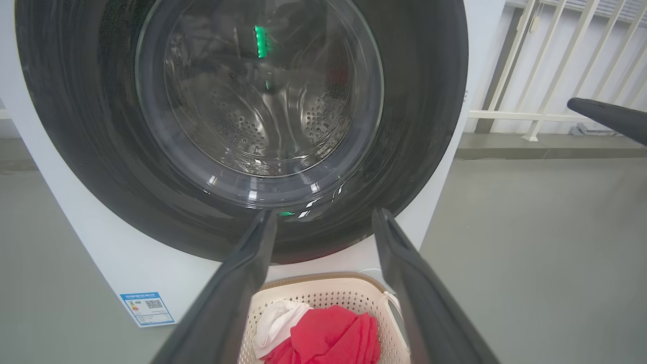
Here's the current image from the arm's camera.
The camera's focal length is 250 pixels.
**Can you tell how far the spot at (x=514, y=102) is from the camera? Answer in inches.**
About 59.2 in

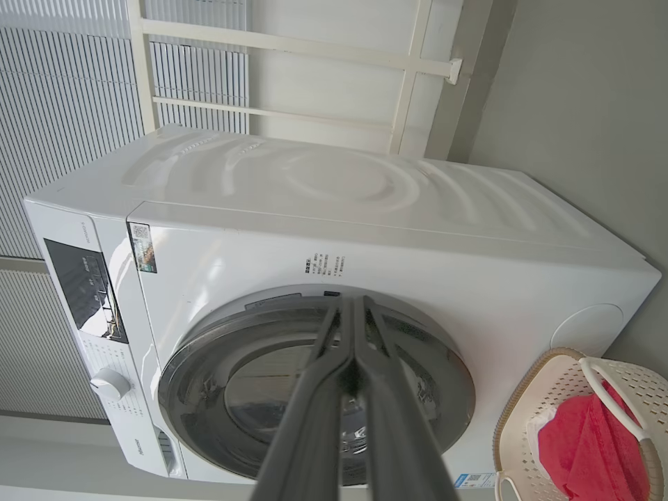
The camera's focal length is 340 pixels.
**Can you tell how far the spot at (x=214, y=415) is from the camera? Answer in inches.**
About 21.3 in

